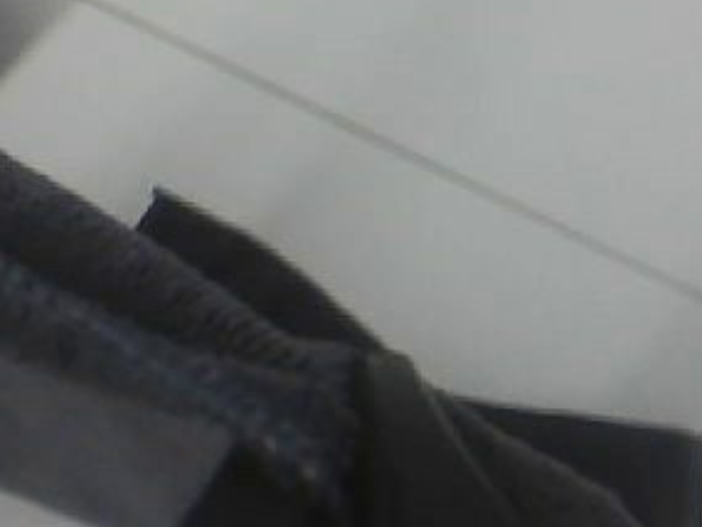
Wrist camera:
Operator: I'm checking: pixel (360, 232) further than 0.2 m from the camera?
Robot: yep
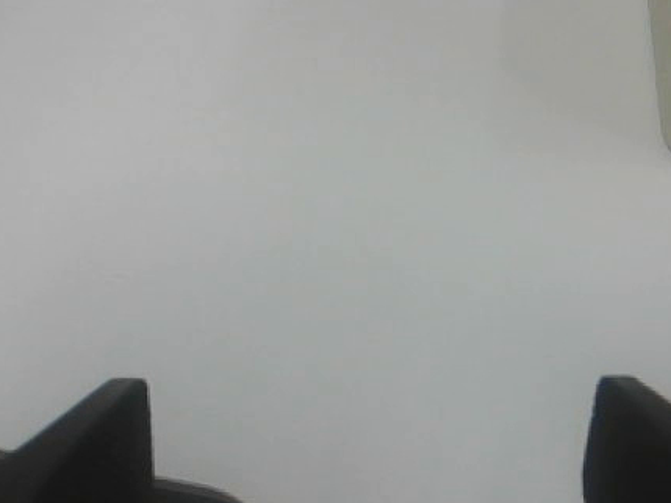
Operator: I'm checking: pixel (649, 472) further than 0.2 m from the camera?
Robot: nope
